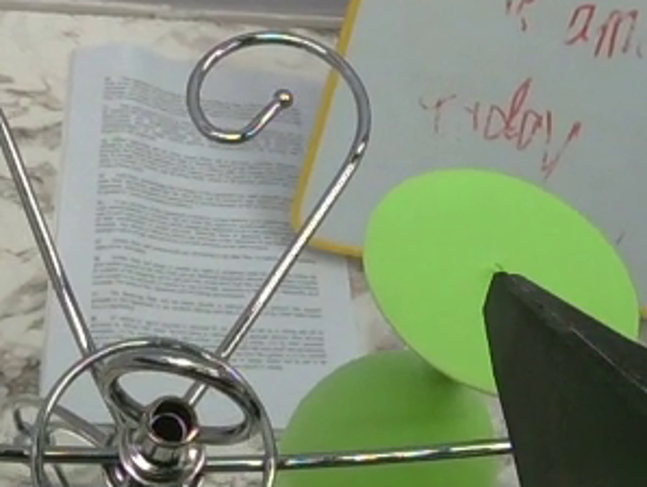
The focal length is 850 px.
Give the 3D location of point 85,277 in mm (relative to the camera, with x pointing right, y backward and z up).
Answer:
(-157, -554, -22)

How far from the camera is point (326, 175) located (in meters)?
0.588

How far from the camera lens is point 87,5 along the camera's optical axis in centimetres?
68.0

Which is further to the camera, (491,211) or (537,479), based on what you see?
(491,211)

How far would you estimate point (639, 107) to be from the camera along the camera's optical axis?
60.9cm

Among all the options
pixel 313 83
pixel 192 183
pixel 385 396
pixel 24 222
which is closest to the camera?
pixel 385 396

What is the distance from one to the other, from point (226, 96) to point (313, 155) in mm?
130

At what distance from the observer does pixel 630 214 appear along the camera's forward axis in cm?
63.8

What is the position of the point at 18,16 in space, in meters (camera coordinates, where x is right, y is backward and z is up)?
(-0.242, -0.651, 0.180)

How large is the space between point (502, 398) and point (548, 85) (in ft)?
1.590

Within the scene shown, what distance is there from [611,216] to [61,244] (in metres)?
0.394

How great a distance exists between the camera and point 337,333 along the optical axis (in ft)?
1.974

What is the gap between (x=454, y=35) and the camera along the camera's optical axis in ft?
1.865

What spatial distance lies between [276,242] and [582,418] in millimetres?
517

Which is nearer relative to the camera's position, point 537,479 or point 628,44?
point 537,479

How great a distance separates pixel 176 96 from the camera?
0.654 m

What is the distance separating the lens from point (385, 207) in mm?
237

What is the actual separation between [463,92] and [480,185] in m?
0.349

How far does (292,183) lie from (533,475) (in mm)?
532

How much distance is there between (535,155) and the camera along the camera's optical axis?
609 millimetres

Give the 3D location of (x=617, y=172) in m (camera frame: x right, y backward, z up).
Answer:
(0.212, -0.625, 0.052)

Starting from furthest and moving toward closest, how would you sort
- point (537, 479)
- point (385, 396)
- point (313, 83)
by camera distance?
1. point (313, 83)
2. point (385, 396)
3. point (537, 479)

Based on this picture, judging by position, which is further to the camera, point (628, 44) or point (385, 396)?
point (628, 44)
